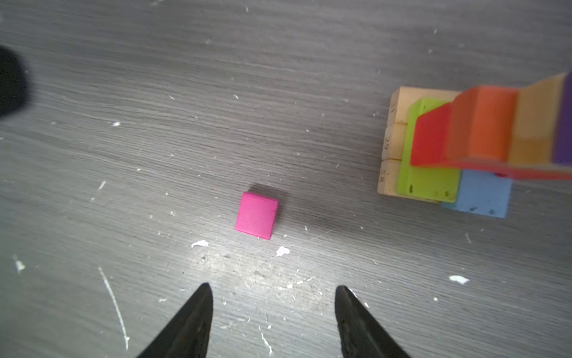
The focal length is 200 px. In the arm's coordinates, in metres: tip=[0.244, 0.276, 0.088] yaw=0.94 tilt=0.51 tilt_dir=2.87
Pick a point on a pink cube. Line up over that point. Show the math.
Pink cube: pixel (259, 208)
Where the gripper would land: (291, 244)
Offset right in the image ≈ -0.023 m
Offset up in the image ≈ 0.030 m
Image right, in the arm's axes = (cos(yaw), sin(yaw)) = (cos(0.94), sin(0.94)) = (0.590, 0.808)
Image up, in the arm's axes = (-sin(yaw), cos(yaw)) = (-0.808, 0.590)
Move = offset right × image right + offset up × image up = -0.023 × (0.590, 0.808) + 0.030 × (-0.808, 0.590) = (-0.038, -0.001) m
Goal = tip + move = (0.244, 0.276) + (-0.038, -0.001) = (0.206, 0.275) m
Length of the move = √((-0.038)² + (-0.001)²) = 0.038 m
Lined up before moving (within 0.02 m)? 0.038 ≥ 0.02, so no
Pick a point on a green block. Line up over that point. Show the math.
Green block: pixel (427, 183)
Where the gripper would land: (291, 244)
Offset right in the image ≈ 0.090 m
Offset up in the image ≈ 0.048 m
Image right, in the arm's axes = (cos(yaw), sin(yaw)) = (cos(0.94), sin(0.94)) = (0.590, 0.808)
Image up, in the arm's axes = (-sin(yaw), cos(yaw)) = (-0.808, 0.590)
Move = offset right × image right + offset up × image up = 0.090 × (0.590, 0.808) + 0.048 × (-0.808, 0.590) = (0.014, 0.101) m
Goal = tip + move = (0.244, 0.276) + (0.014, 0.101) = (0.258, 0.377) m
Length of the move = √(0.014² + 0.101²) = 0.102 m
Lined up before moving (within 0.02 m)? 0.102 ≥ 0.02, so no
